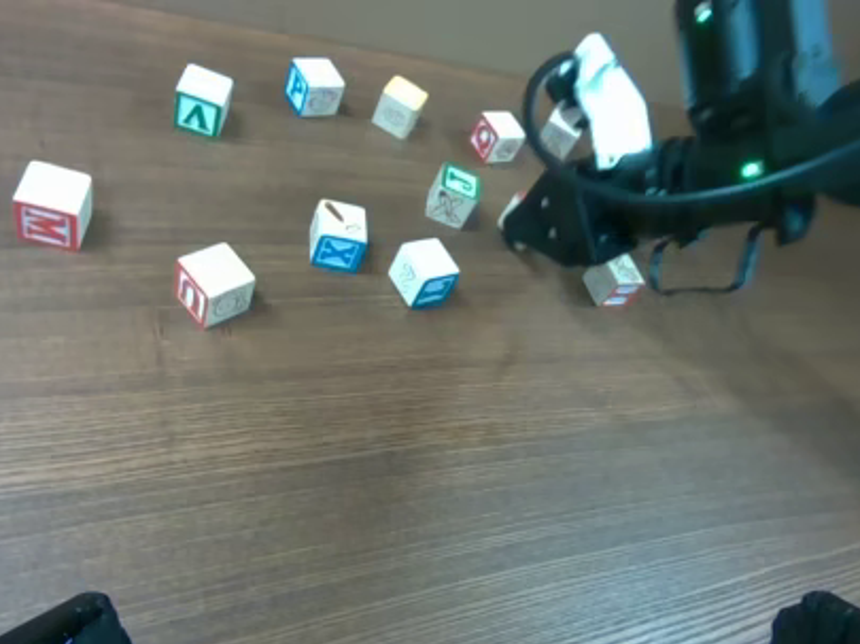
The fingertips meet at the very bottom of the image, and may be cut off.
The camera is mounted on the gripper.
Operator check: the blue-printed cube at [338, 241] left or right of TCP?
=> left
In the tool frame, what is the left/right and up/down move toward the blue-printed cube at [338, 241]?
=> 7.5 cm left; 3.6 cm down
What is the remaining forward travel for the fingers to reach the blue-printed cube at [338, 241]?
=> 34.9 cm
